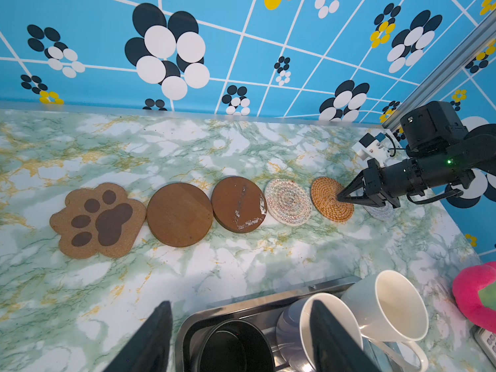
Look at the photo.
> Is the spiral coaster at pixel (287, 196) right of the gripper or left of it?
1. right
2. left
1
> In which direction and by how much should the end effector translate sideways to align with the black cup at pixel (231, 361)?
Left by 0.9 cm.
> Ignoring left-right and up-down, how far ahead of the fingers along the gripper's axis is the spiral coaster at pixel (287, 196)?
1. 34.5 cm
2. 20.8 cm
3. 57.3 cm
1
> From the tips of the fingers, how far is it to the brown paw-shaped coaster at pixel (99, 221)?
1. 32.6 cm
2. 101.8 cm
3. 57.6 cm
1
